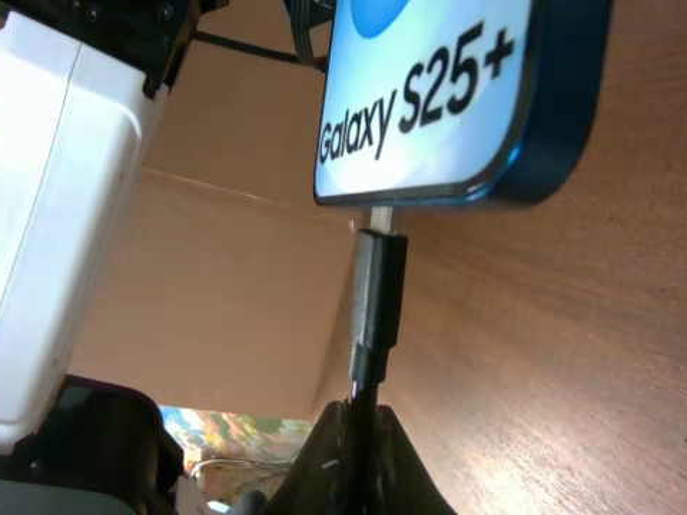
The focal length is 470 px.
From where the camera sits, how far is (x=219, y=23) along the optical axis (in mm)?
745

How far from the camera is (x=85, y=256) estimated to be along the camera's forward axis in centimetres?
20.1

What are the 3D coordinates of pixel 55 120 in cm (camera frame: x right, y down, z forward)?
(-11.1, -5.3, 18.4)

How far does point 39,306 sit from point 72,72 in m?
0.097

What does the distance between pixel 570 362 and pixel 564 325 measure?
0.030 metres

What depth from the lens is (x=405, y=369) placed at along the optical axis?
59.6 cm

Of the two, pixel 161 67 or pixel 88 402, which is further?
pixel 88 402

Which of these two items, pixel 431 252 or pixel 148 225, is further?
pixel 148 225

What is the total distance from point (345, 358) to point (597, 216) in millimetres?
513

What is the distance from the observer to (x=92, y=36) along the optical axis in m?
0.175

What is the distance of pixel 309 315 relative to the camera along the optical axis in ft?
2.824

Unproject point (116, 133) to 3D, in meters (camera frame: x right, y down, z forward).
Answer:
(-0.090, -0.049, 0.189)

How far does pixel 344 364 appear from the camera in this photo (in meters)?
0.788

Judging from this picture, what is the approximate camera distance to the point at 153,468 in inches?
10.56

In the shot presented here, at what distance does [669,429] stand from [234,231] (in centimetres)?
66.9

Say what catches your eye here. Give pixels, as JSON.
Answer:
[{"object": "phone", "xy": [442, 86]}, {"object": "charger", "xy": [377, 303]}]

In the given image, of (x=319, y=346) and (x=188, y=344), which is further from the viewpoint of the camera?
(x=319, y=346)

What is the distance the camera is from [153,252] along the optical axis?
0.771 m
